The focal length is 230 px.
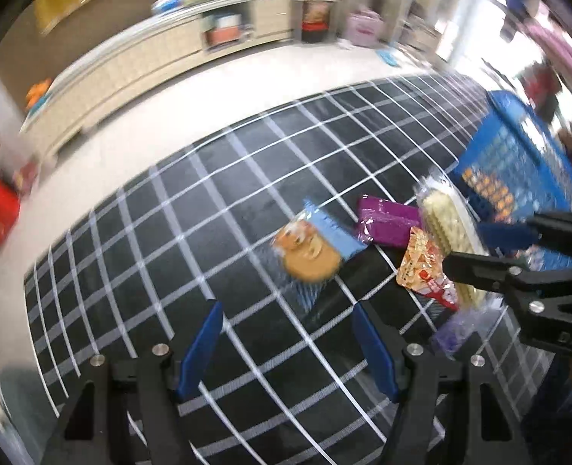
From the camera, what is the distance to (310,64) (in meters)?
1.06

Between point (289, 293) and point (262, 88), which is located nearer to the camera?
point (289, 293)

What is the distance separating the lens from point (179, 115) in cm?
88.7

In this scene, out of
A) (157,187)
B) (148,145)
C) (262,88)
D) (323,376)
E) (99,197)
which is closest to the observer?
(323,376)

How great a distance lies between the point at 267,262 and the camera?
0.20 m

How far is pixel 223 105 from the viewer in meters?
0.90

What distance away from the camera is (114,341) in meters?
0.17

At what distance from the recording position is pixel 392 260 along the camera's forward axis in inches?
7.98

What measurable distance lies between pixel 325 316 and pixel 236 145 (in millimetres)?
204

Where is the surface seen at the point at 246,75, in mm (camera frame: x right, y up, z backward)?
(-201, 814, -1002)

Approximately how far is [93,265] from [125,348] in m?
0.10

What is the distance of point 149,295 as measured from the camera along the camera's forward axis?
0.19 m

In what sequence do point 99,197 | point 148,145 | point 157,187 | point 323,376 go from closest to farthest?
point 323,376 < point 157,187 < point 99,197 < point 148,145

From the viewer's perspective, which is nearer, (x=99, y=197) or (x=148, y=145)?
(x=99, y=197)

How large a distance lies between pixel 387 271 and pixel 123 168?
101.6 centimetres

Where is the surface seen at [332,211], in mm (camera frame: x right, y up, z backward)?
(44, 20, -221)

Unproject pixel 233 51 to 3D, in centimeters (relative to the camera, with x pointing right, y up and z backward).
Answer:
(-31.2, 107.9, -105.8)

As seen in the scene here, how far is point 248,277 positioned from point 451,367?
16.6 centimetres

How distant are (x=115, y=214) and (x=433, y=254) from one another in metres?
0.34

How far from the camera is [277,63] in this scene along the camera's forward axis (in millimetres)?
1059

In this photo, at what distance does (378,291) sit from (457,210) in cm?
10.4

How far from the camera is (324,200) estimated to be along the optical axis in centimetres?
22.5

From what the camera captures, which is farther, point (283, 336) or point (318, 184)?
point (318, 184)
